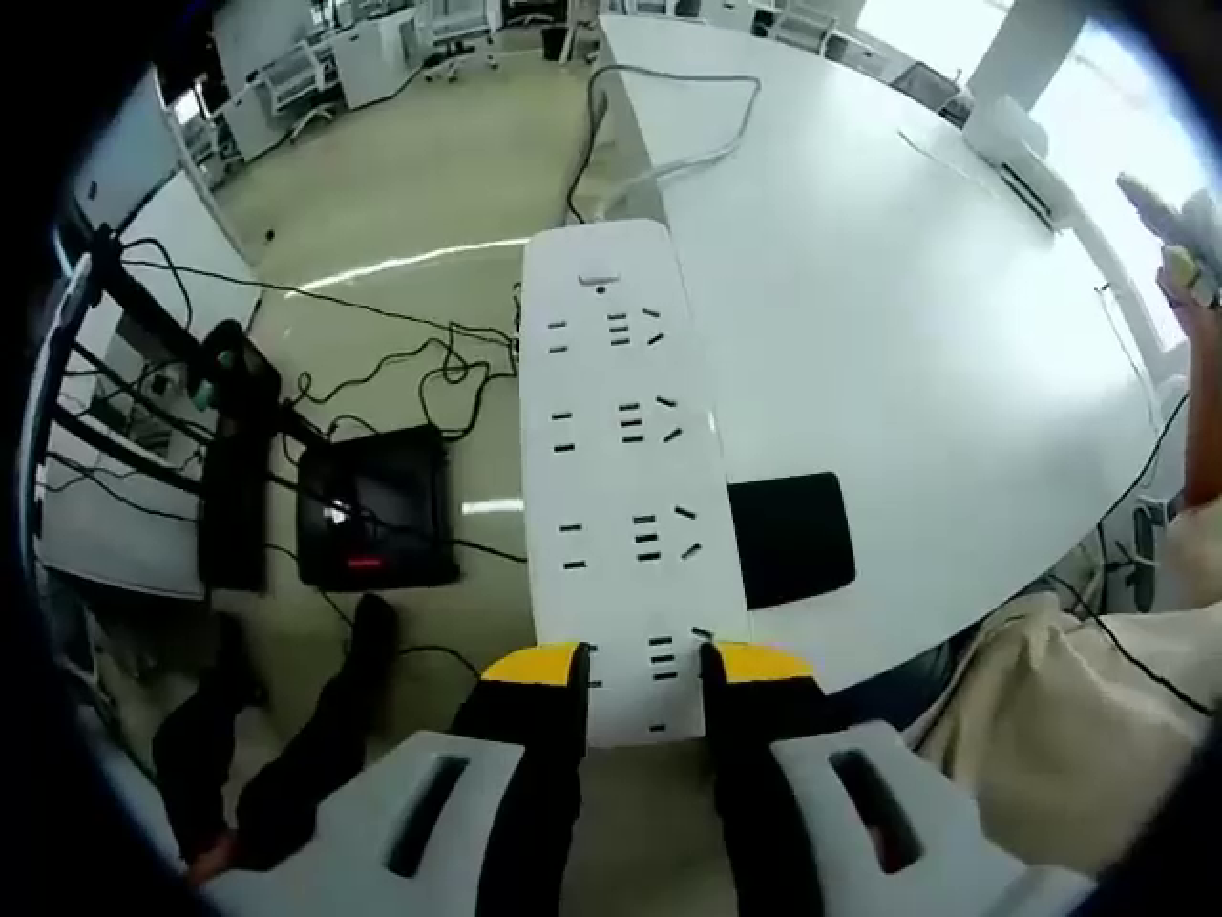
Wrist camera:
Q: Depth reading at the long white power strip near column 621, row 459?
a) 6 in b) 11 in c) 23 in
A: a
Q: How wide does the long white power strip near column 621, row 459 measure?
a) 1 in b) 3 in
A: b
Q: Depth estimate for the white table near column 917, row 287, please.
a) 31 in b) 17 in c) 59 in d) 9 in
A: d
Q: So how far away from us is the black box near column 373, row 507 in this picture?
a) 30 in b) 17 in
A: a
